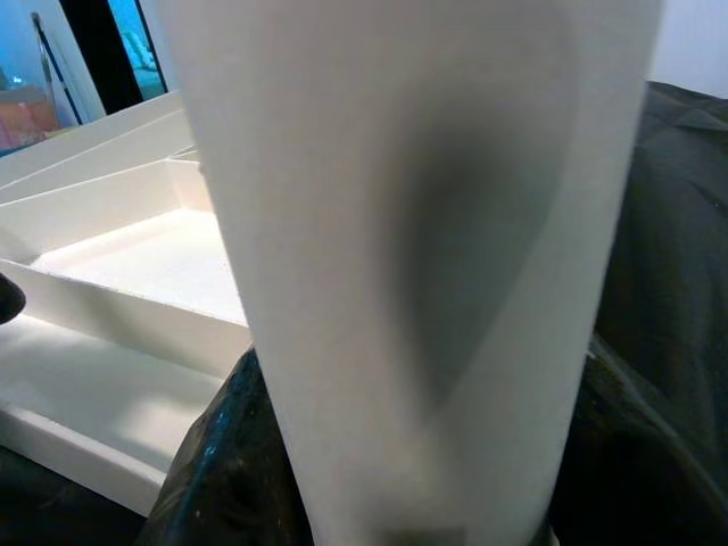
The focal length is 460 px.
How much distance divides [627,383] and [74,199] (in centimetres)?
30.8

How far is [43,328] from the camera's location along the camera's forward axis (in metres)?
0.22

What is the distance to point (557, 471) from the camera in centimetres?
6.2

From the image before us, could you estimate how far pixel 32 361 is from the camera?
0.21m

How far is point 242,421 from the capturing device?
6.1 centimetres

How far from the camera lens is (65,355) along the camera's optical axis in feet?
0.68

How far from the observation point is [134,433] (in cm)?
16.5

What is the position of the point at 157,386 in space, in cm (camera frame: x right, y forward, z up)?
(-8.4, 18.6, -4.8)

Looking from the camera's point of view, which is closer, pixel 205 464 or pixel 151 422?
pixel 205 464

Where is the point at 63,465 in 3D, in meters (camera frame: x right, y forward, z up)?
(-0.103, 0.156, -0.067)

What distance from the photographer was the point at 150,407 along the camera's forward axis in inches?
6.93

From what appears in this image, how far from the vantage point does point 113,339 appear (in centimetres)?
21.0

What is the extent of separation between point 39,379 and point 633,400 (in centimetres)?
22.5

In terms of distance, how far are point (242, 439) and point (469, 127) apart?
0.153 ft

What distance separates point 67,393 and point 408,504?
186mm

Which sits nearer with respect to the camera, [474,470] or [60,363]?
[474,470]

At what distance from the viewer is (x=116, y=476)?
13.9 cm

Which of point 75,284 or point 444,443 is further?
point 75,284

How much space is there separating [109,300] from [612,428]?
197 millimetres

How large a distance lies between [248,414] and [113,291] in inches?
6.05

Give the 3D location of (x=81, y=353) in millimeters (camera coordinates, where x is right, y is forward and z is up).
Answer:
(-129, 208, -39)
